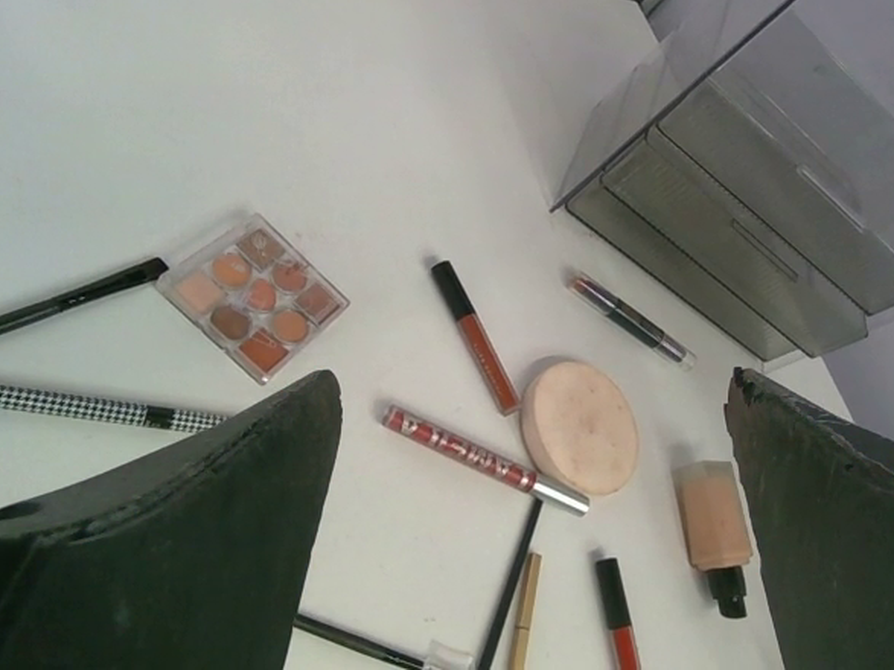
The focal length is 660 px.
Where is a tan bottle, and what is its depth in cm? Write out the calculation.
Location: (713, 518)
Edges: (700, 462), (734, 616)
Size in pixels = sqrt((734 - 700)^2 + (616 - 462)^2) = 158 px
Actual size: about 9.9 cm
Distance from the camera = focal length * actual size / size in pixels = 660 * 9.9 / 158 = 41.4 cm
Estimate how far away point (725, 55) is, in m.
0.386
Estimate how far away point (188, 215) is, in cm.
33.6
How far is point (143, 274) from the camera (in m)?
0.308
